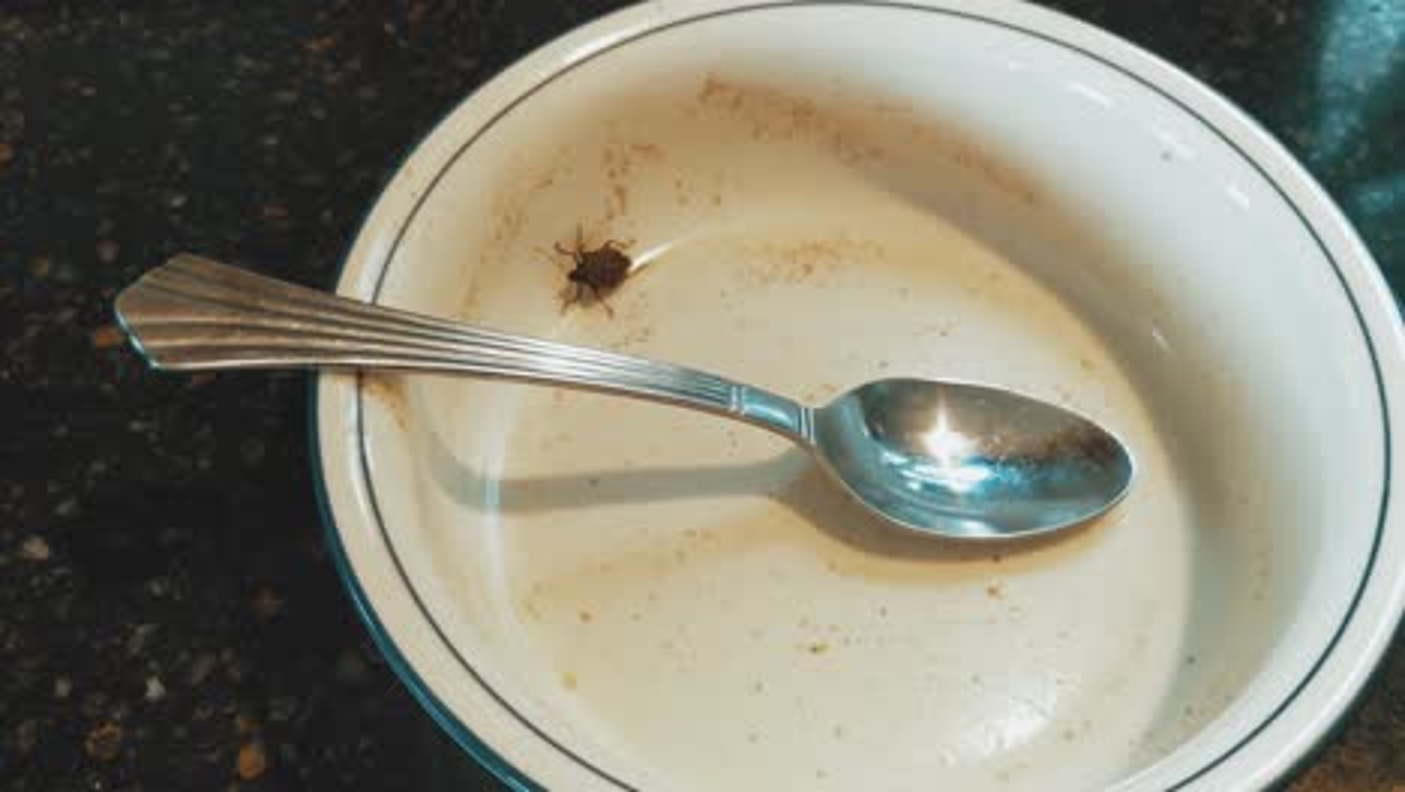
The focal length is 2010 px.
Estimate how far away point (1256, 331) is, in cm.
33.3
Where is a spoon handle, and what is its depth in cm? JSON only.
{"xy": [394, 340], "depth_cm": 30.6}
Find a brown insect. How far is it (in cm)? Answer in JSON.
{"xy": [595, 271], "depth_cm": 36.2}
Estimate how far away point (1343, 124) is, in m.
0.389
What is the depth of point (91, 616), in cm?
31.9
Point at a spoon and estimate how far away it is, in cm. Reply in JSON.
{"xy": [848, 436], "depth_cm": 33.7}
